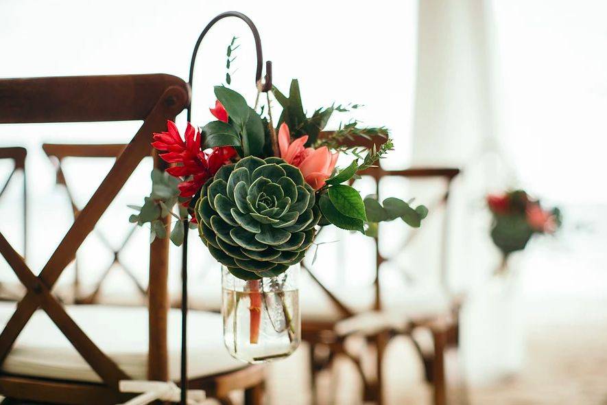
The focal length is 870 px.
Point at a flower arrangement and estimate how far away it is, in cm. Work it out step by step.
Pixel: (264, 182)
Edges: (132, 207), (422, 205)
Apparent span = √((422 − 132)² + (207 − 205)²) = 290 px
Physical span ≈ 33.0 cm
Depth = focal length × physical span / apparent span = 870 × 33.0 / 290 = 99.0 cm
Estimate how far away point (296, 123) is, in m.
1.068
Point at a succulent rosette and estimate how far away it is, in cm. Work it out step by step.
Pixel: (257, 216)
Edges: (227, 267), (289, 164)
Apparent span = √((289 − 227)² + (267 − 164)²) = 120 px
Physical span ≈ 13.3 cm
Depth = focal length × physical span / apparent span = 870 × 13.3 / 120 = 96.4 cm
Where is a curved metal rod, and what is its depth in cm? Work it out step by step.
Pixel: (257, 52)
Edges: (190, 71), (260, 40)
Apparent span = √((260 − 190)² + (71 − 40)²) = 77 px
Physical span ≈ 9.2 cm
Depth = focal length × physical span / apparent span = 870 × 9.2 / 77 = 103.9 cm
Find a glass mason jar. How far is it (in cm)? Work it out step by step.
Pixel: (261, 316)
Edges: (257, 362), (265, 278)
Apparent span = √((265 − 257)² + (362 − 278)²) = 84 px
Physical span ≈ 10.3 cm
Depth = focal length × physical span / apparent span = 870 × 10.3 / 84 = 106.7 cm
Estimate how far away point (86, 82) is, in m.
1.127
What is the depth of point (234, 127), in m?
1.005
